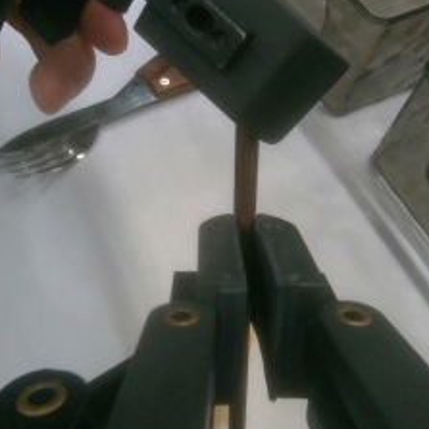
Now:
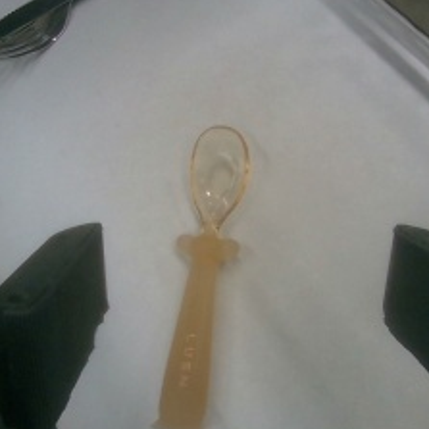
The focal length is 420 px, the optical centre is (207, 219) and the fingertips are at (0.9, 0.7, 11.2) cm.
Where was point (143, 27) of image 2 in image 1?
[167, 162]
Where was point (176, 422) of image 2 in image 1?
out of view
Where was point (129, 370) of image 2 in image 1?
out of view
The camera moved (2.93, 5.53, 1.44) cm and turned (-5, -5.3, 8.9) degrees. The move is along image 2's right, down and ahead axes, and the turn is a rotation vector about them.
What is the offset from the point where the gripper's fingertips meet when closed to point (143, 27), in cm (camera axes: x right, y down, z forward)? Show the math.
Match in image 1: (167, 162)
Lens distortion: small
With the camera's turn undone = (167, 162) rotated by (5, 5.3, -8.9) degrees = (194, 129)
Shift in y = 129 - 27 = 102 px
Pixels from centre = 129 - 219 = -90 px
Depth = (focal length * move down - pixels from centre * move ahead) / shift = (420 * 5.53 - (-90) * 1.44) / 102 = (2322.6 - (-129.6)) / 102 = 2452.2 / 102 = 24.0 cm
Right of the camera = (x - centre x) * depth / focal length = (143 - 207) * 24.0 / 420 = -3.7 cm
Down from the camera = (y - centre y) * depth / focal length = (27 - 219) * 24.0 / 420 = -11.0 cm
Offset = (right, down, depth) - fingertips = (-3.7, -11.0, 24.0) - (0.9, 0.7, 11.2) = (-4.6, -11.7, 12.8) cm
Between the fingers? no
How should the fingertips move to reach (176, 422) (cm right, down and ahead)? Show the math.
Match in image 1: out of view, so can't triangulate
Depth: about 15.3 cm
Right of the camera = (x - centre x) * depth / focal length = (176 - 207) * 15.3 / 420 = -1.1 cm
Down from the camera = (y - centre y) * depth / focal length = (422 - 219) * 15.3 / 420 = 7.4 cm
Offset = (right, down, depth) - fingertips = (-1.1, 7.4, 15.3) - (0.9, 0.7, 11.2) = (-2.0, 6.7, 4.1) cm
Between the fingers? no
